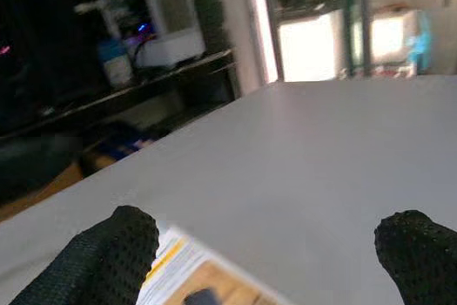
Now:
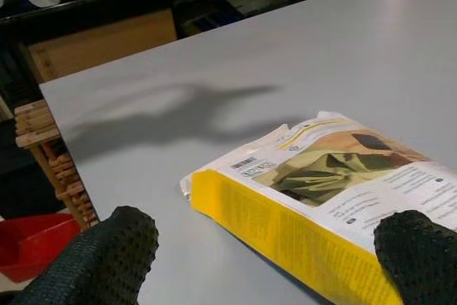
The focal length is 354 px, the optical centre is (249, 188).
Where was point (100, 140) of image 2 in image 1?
out of view
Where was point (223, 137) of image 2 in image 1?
out of view
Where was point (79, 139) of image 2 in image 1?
out of view
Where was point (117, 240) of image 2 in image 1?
on the gripper
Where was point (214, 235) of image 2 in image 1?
out of view
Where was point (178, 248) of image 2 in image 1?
out of view
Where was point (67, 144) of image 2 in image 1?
out of view
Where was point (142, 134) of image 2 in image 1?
out of view
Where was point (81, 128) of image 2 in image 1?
out of view
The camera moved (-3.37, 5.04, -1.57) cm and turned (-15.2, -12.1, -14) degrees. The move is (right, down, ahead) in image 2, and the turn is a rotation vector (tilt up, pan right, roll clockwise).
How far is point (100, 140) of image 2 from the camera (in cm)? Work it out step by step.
Same point in image 1: out of view, so can't triangulate
Estimated depth ≈ 31.6 cm
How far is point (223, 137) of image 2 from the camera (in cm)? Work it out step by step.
Same point in image 1: out of view, so can't triangulate
Estimated depth ≈ 27.8 cm
